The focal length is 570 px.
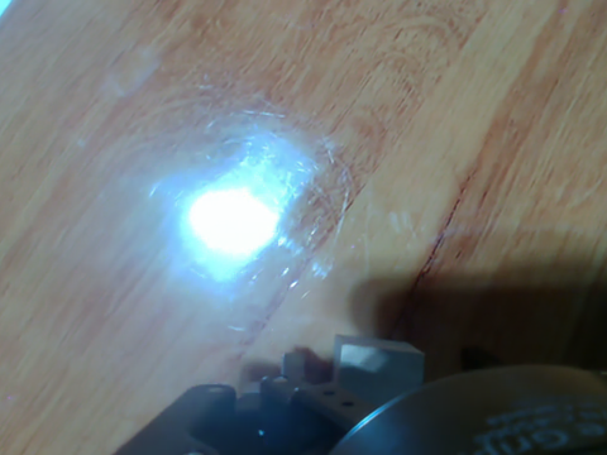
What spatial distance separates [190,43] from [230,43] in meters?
0.017

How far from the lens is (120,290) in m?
0.233

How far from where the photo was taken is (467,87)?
23.9cm

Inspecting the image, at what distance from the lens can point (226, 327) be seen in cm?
23.3

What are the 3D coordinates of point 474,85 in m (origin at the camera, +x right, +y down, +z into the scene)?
(0.071, -0.059, 0.239)

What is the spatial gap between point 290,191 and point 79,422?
0.127 metres

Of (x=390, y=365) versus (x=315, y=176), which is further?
(x=315, y=176)

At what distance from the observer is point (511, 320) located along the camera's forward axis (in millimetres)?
235

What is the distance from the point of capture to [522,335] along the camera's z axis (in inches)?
9.23

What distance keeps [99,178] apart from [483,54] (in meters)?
0.167

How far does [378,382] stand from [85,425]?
121 mm

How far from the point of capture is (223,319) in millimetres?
233

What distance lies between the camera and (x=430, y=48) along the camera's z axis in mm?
239

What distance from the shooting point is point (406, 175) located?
0.237 meters

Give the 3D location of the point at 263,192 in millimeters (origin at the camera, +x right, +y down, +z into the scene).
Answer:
(-16, -14, 236)

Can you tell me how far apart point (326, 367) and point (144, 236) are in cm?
9.2

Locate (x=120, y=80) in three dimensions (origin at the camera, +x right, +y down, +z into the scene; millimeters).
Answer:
(-76, -61, 237)

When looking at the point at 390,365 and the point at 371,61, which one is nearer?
the point at 390,365

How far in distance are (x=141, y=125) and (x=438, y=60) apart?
12.6cm

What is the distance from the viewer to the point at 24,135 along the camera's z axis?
0.236 m

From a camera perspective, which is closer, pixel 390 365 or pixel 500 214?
pixel 390 365
